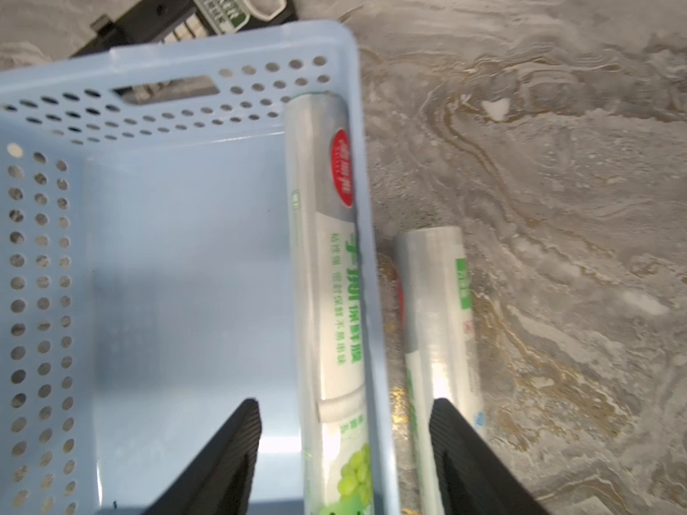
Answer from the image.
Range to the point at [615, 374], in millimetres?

About 215 millimetres

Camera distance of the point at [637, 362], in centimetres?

About 21.4 centimetres

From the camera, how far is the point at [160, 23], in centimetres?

About 24.1 centimetres

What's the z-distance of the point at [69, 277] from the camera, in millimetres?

About 238 millimetres

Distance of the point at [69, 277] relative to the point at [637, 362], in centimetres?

About 44.9 centimetres

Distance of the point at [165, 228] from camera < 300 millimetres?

Yep

